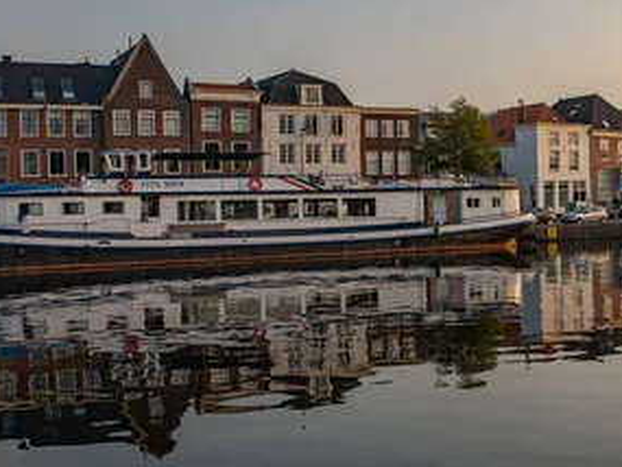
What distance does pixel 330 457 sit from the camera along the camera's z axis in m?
11.4

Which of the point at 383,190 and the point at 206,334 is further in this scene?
the point at 383,190

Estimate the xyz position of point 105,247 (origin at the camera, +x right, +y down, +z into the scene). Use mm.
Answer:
(-9255, 639, 44667)

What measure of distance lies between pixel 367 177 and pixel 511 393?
58.4 m

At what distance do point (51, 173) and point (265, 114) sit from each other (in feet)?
49.9

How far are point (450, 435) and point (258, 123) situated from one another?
2309 inches

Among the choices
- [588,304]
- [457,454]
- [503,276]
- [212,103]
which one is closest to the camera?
[457,454]

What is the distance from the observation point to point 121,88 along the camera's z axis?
65849 millimetres

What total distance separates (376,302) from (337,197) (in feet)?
74.3

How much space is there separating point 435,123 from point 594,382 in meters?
57.1

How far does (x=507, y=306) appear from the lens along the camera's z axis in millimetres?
26404

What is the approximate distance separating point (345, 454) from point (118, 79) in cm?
5745

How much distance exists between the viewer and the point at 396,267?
4317cm

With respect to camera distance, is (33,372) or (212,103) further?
(212,103)

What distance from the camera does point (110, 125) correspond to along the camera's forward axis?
65.9m

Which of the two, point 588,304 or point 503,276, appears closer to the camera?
point 588,304

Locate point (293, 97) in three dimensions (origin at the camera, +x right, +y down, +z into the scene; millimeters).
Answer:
(-1223, -10124, 70949)

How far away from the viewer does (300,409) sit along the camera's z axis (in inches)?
553

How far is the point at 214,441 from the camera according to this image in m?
12.4

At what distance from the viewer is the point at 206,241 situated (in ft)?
154

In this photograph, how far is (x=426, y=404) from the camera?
45.8ft

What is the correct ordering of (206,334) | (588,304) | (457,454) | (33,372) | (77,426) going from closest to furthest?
1. (457,454)
2. (77,426)
3. (33,372)
4. (206,334)
5. (588,304)

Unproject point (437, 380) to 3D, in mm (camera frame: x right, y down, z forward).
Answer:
(2130, 2475, 15837)
